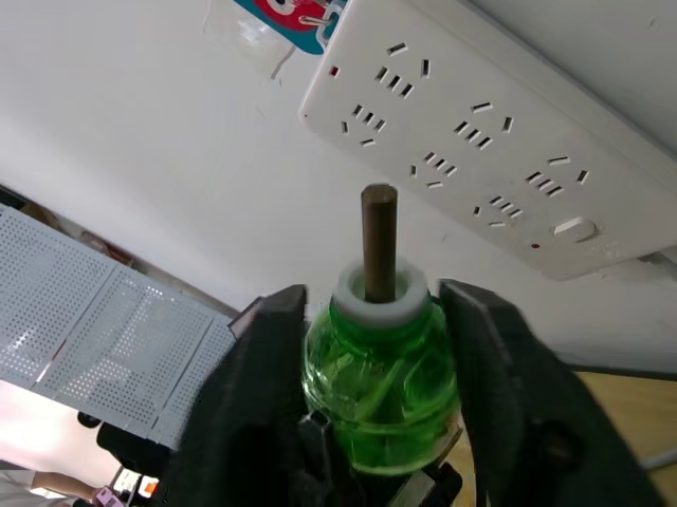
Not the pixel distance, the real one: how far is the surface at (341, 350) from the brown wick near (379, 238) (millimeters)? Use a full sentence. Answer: A straight line from the surface at (341, 350) to the brown wick near (379, 238) would be 30 mm long.
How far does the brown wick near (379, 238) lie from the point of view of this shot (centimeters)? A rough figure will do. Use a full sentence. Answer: The brown wick near (379, 238) is at a depth of 8 cm.
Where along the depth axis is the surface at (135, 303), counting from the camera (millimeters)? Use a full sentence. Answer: Relative to the camera, the surface at (135, 303) sits at a depth of 1294 mm.
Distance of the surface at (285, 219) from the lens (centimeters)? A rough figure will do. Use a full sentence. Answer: Seen from the camera, the surface at (285, 219) lies at a depth of 48 cm.
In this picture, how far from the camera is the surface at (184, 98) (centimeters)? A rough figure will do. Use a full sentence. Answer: The surface at (184, 98) sits 33 cm from the camera.
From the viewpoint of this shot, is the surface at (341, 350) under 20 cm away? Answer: Yes.
